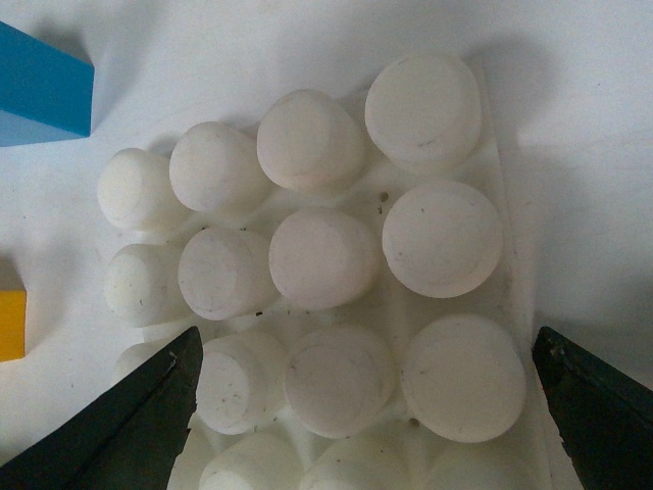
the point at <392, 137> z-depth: 94 millimeters
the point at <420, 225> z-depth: 90 millimeters
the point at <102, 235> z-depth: 176 millimeters
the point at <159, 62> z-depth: 164 millimeters
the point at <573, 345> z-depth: 90 millimeters
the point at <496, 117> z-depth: 111 millimeters
